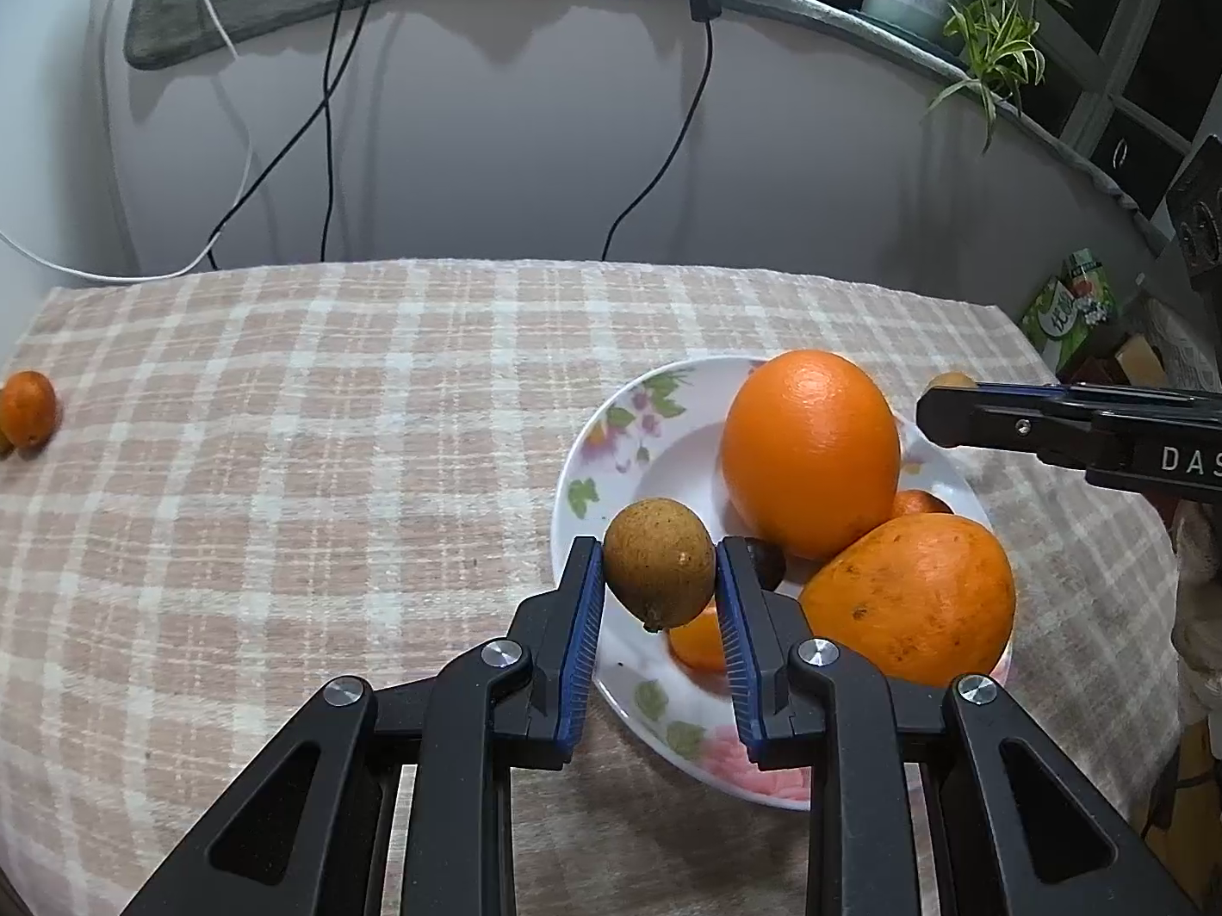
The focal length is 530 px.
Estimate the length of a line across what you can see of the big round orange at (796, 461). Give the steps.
Actual span ≈ 6.4 cm
Endpoints: (732, 506), (885, 400)
Apparent span = √((885 - 732)² + (506 - 400)²) = 186 px
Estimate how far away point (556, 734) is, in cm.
6.6
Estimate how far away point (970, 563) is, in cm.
11.4
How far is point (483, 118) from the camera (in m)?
0.342
